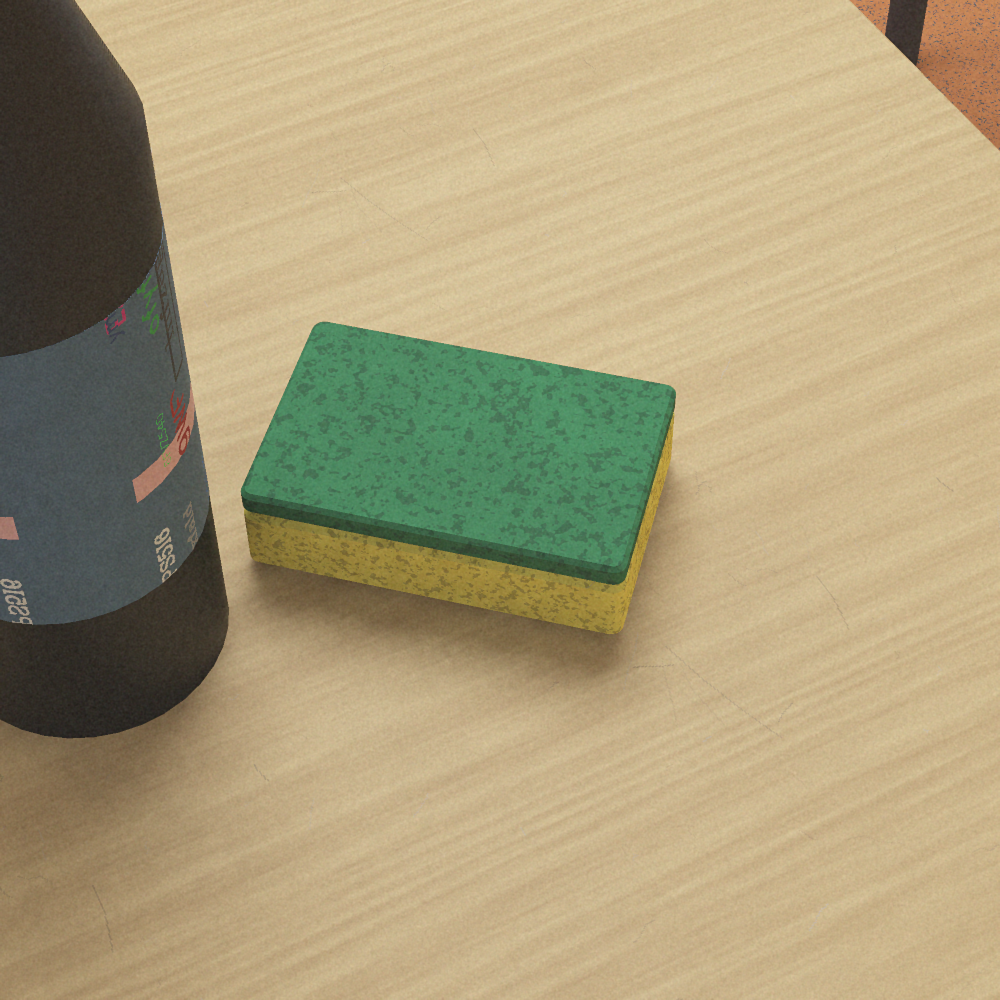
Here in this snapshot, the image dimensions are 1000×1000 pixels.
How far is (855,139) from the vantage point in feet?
1.909

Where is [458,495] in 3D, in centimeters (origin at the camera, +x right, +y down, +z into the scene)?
(-0.9, -0.1, 47.2)

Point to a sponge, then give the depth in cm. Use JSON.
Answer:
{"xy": [462, 476], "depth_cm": 47.5}

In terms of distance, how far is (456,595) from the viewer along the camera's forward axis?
0.479 metres

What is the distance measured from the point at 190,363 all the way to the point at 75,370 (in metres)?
0.149

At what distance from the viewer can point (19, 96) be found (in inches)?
13.69

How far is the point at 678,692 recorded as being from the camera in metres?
0.468

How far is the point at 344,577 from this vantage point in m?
0.485

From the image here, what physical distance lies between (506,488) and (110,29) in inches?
8.69

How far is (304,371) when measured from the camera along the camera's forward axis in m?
0.496

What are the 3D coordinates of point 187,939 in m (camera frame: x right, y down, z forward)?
(-0.061, 0.086, 0.431)

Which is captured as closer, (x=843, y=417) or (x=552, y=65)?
(x=843, y=417)

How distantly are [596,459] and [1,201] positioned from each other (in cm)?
16.5

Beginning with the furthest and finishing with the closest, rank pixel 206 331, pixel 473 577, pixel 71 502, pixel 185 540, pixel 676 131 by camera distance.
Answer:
pixel 676 131, pixel 206 331, pixel 473 577, pixel 185 540, pixel 71 502

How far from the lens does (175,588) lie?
443 millimetres

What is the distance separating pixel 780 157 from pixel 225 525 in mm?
184

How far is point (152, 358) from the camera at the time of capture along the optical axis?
1.307 ft

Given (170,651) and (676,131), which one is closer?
(170,651)
